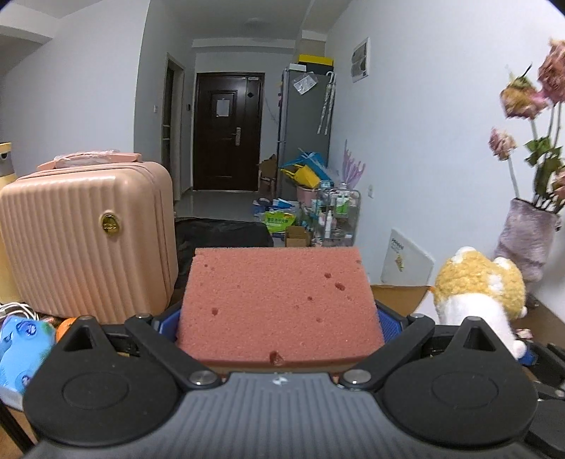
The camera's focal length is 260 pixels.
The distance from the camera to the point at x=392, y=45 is 122.0 centimeters.
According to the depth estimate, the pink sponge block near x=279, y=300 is 12.4 centimeters from the camera.
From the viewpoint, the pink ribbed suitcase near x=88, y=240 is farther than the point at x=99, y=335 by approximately 19.6 centimeters.
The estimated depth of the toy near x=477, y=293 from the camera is 14.5 centimeters.
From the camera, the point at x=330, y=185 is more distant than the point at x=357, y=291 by 203.5 centimeters.
